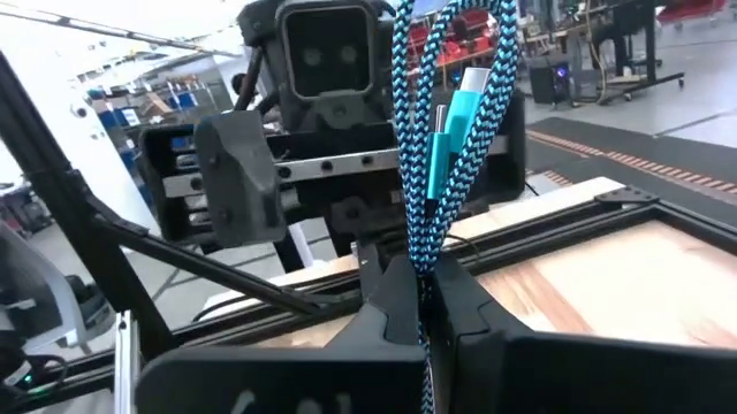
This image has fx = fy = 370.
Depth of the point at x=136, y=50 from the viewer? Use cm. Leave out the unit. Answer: 428.4
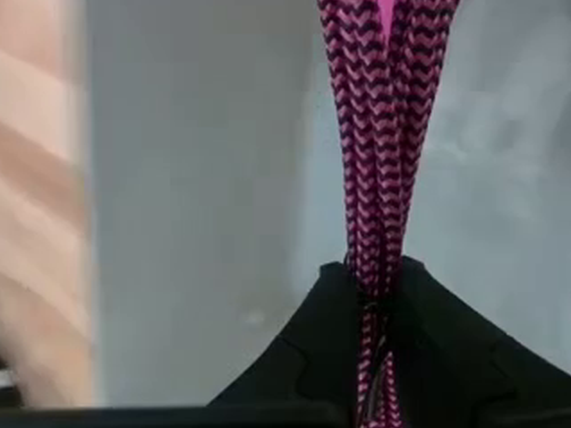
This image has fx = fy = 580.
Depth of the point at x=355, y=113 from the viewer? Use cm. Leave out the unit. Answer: 8.5
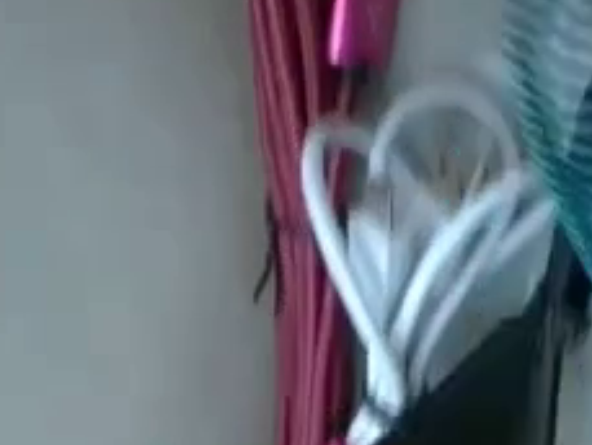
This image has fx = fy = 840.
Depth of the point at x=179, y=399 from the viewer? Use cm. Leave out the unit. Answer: 18.1
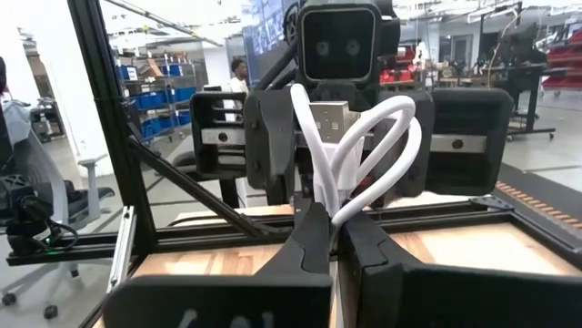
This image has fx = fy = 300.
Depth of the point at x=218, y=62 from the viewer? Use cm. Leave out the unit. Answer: 491.7
